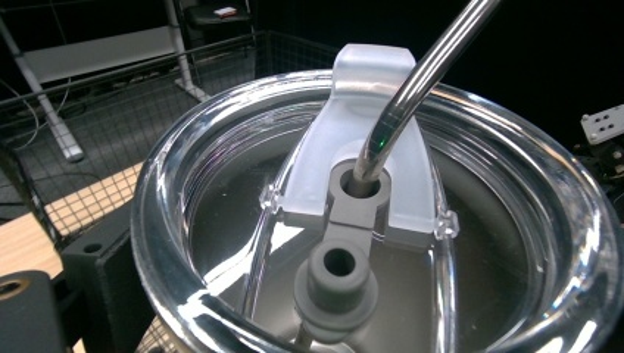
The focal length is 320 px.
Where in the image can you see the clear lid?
(383, 214)

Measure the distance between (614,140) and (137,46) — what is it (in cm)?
208.2

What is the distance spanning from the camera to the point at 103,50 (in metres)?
1.698

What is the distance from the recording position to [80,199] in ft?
1.356

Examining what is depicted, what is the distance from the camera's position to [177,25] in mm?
1850

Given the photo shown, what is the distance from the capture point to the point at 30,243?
0.354 metres

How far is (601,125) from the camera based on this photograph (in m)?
0.348

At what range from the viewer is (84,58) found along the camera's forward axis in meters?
1.649

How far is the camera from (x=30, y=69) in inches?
59.37

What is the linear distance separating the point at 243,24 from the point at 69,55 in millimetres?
949

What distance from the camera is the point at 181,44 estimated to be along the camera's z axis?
1910 mm

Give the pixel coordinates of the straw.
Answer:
(423,72)

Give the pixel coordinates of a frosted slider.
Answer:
(333, 134)

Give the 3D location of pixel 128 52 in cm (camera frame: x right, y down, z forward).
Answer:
(-103.0, -70.0, 178.0)

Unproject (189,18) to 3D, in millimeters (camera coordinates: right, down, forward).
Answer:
(-746, -962, 1925)
